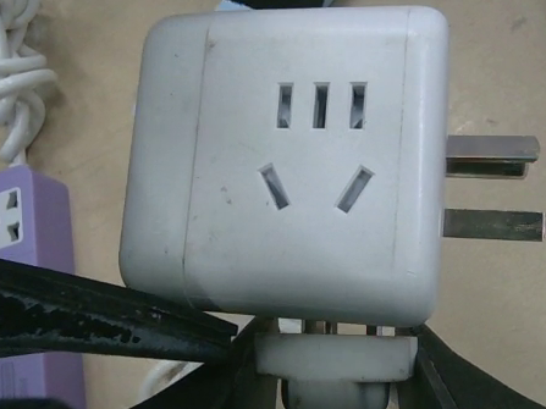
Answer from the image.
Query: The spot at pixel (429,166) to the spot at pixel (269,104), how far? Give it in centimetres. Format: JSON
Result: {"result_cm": 2.8}
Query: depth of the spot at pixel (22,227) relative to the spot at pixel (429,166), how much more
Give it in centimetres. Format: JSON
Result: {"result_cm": 23.1}
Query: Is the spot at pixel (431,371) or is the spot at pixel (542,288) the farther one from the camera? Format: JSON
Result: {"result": "spot at pixel (542,288)"}
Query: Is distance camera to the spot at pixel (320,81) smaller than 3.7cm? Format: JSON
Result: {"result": false}
